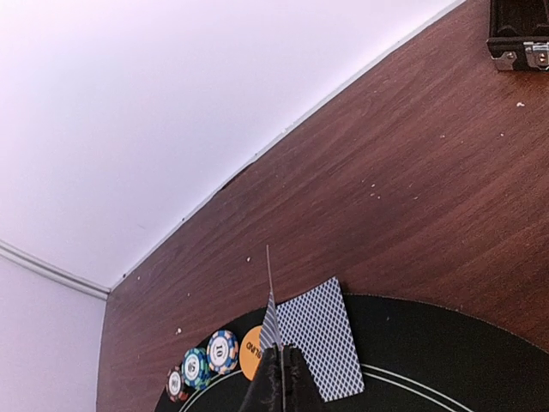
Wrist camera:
[INFO] sensor-to-point at (121, 112) distance: 324 mm
[INFO] the point at (453, 317)/the point at (359, 122) farther from lens: the point at (359, 122)
[INFO] depth to the point at (508, 136): 156 mm
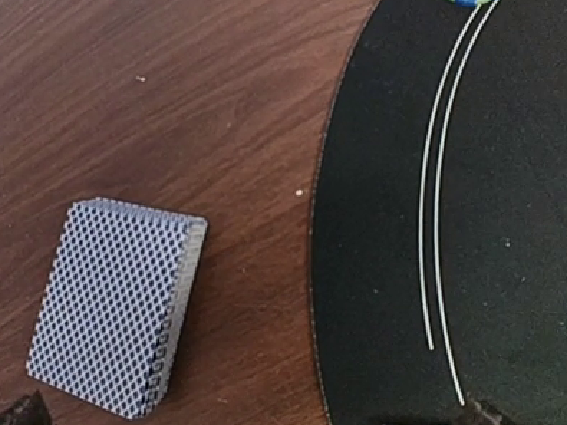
[INFO] sensor-to-point at (249, 29) distance: 243 mm
[INFO] the point at (349, 102)/the point at (441, 292) farther from lens: the point at (349, 102)
[INFO] depth to the point at (392, 30): 223 mm
